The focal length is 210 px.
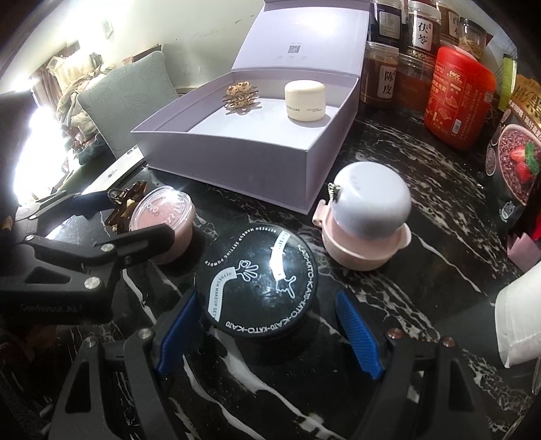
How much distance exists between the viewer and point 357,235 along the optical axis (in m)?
0.113

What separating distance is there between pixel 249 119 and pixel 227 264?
0.768 ft

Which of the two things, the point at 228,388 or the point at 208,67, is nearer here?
the point at 228,388

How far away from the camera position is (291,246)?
0.114m

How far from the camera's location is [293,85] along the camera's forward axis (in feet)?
0.705

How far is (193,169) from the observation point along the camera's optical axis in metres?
0.192

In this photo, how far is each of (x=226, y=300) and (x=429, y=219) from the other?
0.589ft

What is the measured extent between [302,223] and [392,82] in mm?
304

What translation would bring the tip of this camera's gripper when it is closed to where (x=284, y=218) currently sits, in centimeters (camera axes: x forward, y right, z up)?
(3.6, 1.1, 4.9)

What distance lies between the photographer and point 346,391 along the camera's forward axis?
0.091m

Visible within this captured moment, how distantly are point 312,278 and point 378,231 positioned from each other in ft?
0.146

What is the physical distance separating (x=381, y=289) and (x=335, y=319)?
0.039m

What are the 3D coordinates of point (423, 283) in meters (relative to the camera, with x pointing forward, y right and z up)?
(0.119, 0.114, -0.036)

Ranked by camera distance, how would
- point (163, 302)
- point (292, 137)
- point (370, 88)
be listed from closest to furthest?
point (163, 302) → point (292, 137) → point (370, 88)

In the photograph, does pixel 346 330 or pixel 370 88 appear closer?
pixel 346 330

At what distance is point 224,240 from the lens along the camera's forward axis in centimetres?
12.1

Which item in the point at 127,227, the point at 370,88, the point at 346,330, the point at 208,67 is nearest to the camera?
the point at 346,330

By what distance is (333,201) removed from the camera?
11.4 centimetres

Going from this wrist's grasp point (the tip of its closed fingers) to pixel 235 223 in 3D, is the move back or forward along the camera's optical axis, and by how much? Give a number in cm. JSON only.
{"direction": "forward", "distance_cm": 3.9}

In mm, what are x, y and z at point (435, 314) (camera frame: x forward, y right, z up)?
(105, 119, -57)

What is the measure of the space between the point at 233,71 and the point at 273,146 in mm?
294

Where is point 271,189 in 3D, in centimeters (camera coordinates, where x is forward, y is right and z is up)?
(16.1, 0.2, 3.6)

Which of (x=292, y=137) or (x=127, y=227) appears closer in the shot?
(x=127, y=227)

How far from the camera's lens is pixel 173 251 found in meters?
0.141

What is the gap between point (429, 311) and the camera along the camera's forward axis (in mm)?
107

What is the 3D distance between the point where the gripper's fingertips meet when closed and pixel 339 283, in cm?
4.6

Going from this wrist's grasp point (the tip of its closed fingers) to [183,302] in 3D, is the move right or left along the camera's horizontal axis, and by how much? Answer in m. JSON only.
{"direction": "left", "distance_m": 0.044}
